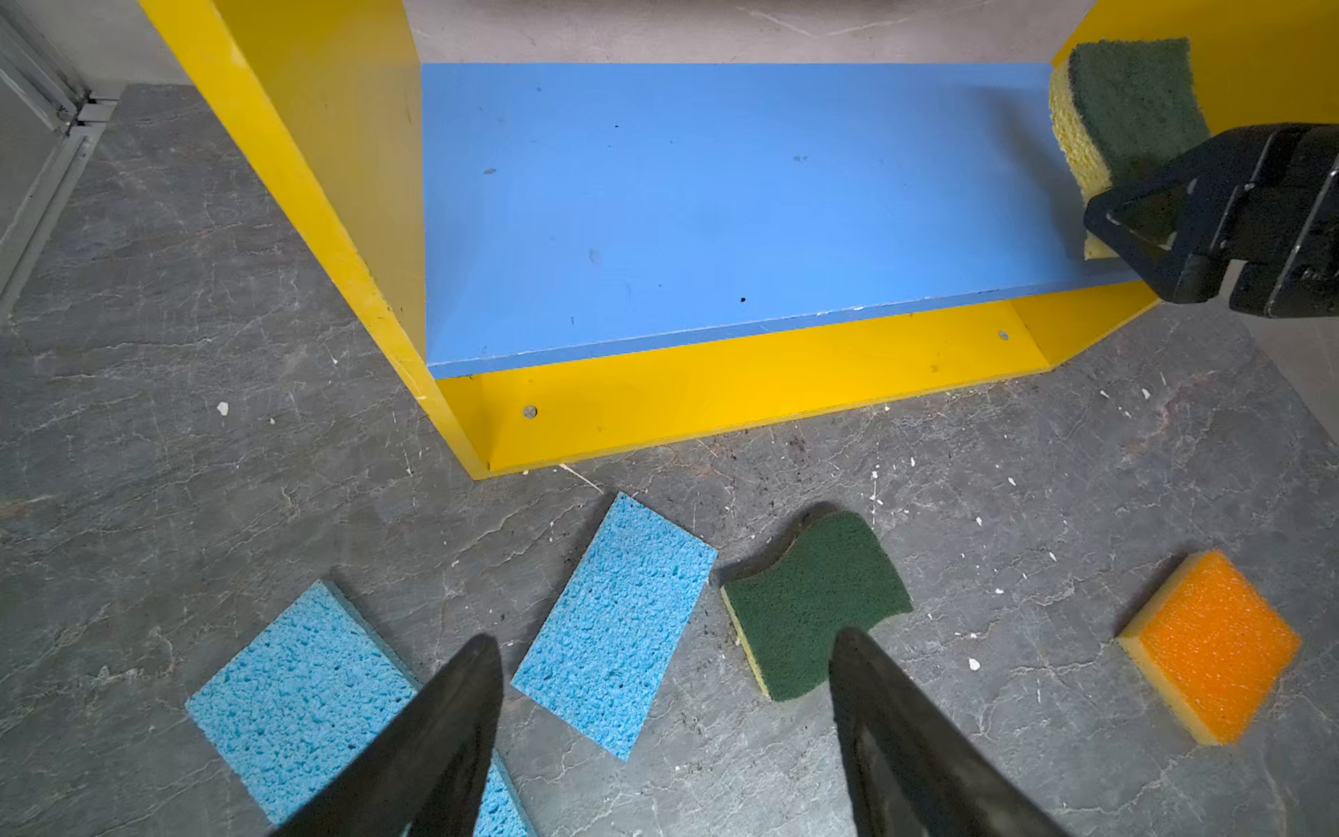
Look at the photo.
Question: How broad is the pitted light-blue sponge located at (597, 660) in m? Roughly is fine. Return JSON.
Answer: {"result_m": 0.07}

Question: Give me the range from the camera to the orange-topped sponge located at (1206, 640). Measure in m. Roughly is fine. Return JSON.
Answer: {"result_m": 0.33}

Question: Say the depth of the green-topped sponge located at (834, 585). Measure in m. Roughly is fine. Return JSON.
Answer: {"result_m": 0.30}

Question: How far off is the pitted light-blue sponge located at (597, 660) from whoever took this picture in m? Roughly is fine. Return JSON.
Answer: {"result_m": 0.27}

Question: Next, the distance between the orange-topped sponge located at (1206, 640) and the green-topped sponge located at (834, 585). Measure in m. Roughly is fine. Return JSON.
Answer: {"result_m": 0.27}

